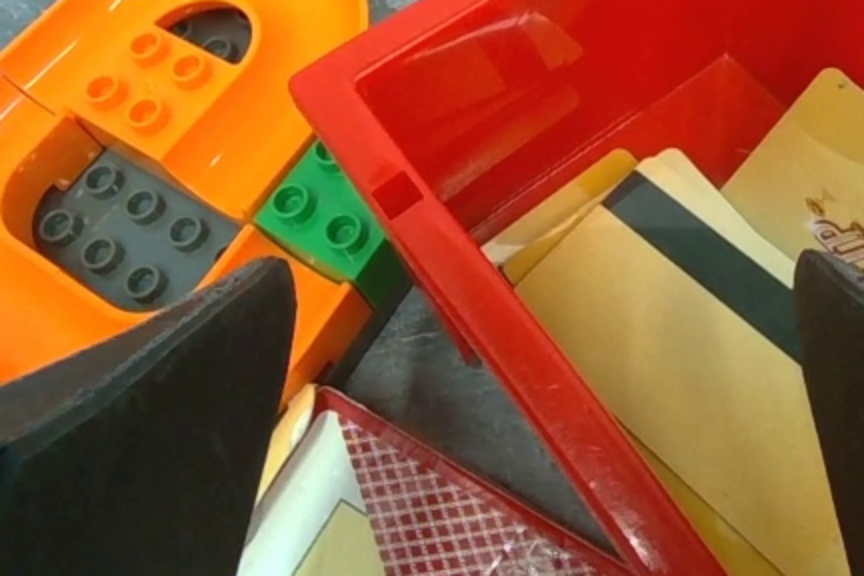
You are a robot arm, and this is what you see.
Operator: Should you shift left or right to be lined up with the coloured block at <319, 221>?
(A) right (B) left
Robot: B
